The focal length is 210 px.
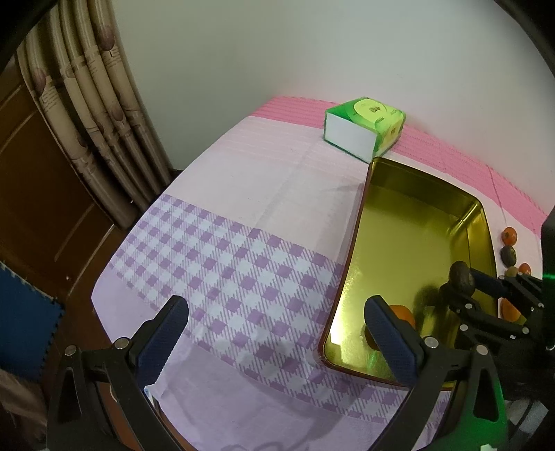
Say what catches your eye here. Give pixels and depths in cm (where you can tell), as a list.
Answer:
- curtain (90, 104)
- wide purple-checked cloth (222, 250): 23.0 cm

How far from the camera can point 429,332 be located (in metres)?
0.16

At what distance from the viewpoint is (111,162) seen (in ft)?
2.17

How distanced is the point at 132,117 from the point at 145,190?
37.7 centimetres

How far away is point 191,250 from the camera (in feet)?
0.77

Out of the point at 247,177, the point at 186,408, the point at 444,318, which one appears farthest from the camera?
the point at 247,177

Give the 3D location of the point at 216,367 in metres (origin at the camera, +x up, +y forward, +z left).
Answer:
(-0.120, 0.163, 0.054)

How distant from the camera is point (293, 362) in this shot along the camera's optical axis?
164 mm

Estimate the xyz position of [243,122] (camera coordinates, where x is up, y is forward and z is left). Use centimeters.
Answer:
(23.0, 38.9, 6.7)

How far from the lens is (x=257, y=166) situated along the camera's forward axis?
30.3 cm

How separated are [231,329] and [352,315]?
0.371 ft

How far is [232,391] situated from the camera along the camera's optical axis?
0.494 feet

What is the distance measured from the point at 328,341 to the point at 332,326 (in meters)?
0.01

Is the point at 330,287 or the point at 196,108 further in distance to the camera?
the point at 196,108

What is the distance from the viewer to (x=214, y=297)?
7.90 inches

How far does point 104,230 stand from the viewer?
0.91 m

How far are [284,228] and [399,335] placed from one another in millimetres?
181

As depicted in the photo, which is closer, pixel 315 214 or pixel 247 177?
pixel 315 214
